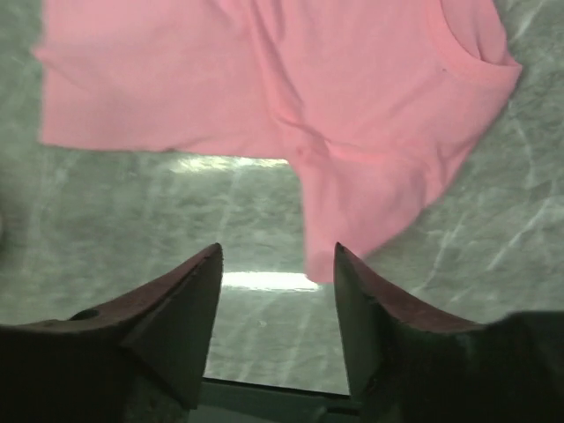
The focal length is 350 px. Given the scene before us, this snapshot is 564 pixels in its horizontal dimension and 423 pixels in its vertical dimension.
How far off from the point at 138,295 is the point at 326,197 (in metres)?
0.288

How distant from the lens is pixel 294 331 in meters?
0.385

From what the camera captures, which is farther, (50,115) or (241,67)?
(50,115)

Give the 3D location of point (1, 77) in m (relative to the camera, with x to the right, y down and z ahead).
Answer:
(-0.420, -0.193, 0.500)

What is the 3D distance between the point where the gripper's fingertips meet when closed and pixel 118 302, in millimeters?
73

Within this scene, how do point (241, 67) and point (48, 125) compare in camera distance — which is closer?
point (241, 67)

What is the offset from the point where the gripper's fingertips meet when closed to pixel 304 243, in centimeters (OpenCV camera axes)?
(2.2, 1.8, 22.7)

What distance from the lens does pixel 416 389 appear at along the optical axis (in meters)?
0.059

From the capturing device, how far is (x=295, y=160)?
1.197ft

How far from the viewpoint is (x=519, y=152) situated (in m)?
0.312

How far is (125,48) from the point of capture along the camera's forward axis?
43.3 centimetres

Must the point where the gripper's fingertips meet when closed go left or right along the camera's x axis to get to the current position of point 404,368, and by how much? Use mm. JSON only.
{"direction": "right", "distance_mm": 25}

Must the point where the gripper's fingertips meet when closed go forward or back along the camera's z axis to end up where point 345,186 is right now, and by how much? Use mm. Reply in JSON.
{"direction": "forward", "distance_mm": 211}

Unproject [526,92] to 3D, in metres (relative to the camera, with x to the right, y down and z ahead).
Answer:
(0.213, -0.105, 0.308)

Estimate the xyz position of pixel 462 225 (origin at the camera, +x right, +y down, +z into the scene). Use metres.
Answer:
(0.165, 0.015, 0.329)

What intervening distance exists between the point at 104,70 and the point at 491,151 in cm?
46.3

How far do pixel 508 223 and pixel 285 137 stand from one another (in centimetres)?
23.2

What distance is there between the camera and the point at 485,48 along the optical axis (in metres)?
0.316

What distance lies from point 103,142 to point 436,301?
44.3 centimetres

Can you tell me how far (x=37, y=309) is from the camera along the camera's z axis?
0.504 meters

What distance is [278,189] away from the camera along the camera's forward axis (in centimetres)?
38.2

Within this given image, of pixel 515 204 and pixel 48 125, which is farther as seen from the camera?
pixel 48 125

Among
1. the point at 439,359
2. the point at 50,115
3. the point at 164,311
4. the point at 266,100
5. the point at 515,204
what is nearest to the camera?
the point at 439,359

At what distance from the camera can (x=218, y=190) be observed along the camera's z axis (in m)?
0.404

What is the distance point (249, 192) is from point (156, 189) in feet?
0.415

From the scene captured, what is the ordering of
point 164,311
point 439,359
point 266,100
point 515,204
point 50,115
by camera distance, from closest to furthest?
point 439,359, point 164,311, point 515,204, point 266,100, point 50,115
